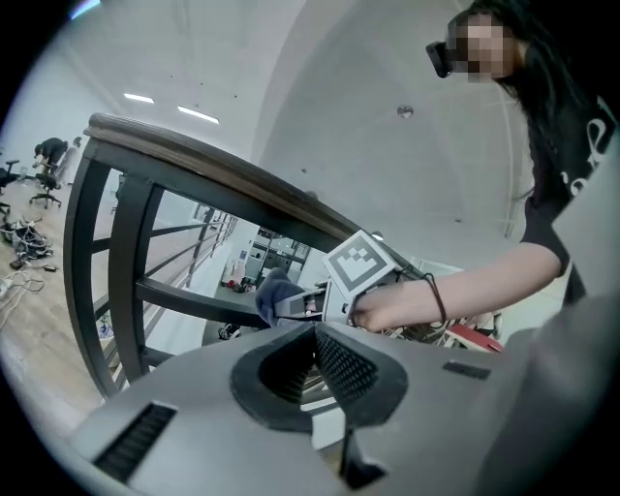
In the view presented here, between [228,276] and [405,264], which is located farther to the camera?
[228,276]

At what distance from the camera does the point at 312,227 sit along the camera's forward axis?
27.0 centimetres

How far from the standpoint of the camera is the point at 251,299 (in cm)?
730.9

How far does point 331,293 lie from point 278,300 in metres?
0.102

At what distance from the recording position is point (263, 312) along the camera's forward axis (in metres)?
0.216

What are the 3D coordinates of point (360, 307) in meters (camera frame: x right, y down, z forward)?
(0.060, 0.074, 0.171)

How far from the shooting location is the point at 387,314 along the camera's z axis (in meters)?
0.167

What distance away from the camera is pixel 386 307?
0.169 metres

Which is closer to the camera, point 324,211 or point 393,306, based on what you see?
point 393,306

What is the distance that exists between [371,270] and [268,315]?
16.9cm

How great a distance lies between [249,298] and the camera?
7.283 m

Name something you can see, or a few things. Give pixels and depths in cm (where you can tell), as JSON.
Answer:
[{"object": "cloth", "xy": [273, 290], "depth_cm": 23.4}, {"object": "handrail", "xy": [213, 170]}]

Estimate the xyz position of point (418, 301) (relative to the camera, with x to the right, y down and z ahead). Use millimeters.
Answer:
(134, 68, 159)

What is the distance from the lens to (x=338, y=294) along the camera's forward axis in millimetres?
174

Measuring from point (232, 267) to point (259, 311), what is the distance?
28.154 feet

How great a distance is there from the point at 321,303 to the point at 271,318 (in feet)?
0.282

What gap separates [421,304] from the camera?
0.511ft

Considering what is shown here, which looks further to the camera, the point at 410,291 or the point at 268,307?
the point at 268,307
